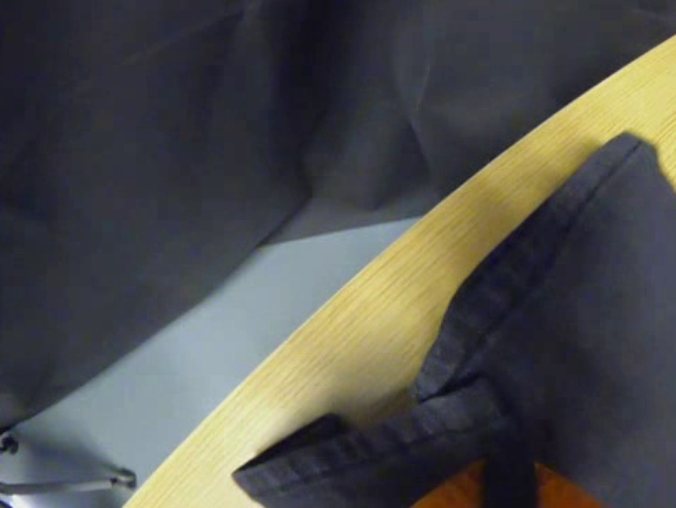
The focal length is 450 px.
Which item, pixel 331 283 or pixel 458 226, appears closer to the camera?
pixel 458 226

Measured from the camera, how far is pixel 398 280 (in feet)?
0.67

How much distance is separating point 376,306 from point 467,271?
1.84 inches

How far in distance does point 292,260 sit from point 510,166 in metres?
0.85

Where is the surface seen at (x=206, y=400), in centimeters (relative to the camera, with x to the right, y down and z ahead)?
(-33.5, 36.7, 97.1)

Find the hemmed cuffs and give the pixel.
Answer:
(401, 442)

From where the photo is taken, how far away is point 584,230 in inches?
7.46

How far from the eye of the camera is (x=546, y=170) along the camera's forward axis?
21.4 cm

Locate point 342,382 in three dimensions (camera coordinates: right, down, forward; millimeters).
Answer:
(-1, 65, 195)

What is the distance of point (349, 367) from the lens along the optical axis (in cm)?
19.6

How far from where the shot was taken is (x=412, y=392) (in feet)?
0.61

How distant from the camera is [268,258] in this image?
1.05 metres

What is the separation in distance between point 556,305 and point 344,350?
0.330ft

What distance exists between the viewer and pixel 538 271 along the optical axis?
0.614 ft

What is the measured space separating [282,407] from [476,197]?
0.492ft

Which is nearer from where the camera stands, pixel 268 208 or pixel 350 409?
pixel 350 409

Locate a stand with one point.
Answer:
[47,486]

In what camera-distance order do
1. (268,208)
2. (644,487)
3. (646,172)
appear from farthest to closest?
1. (268,208)
2. (646,172)
3. (644,487)

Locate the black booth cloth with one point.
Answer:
[208, 96]

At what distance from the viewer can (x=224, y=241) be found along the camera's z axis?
0.85 meters
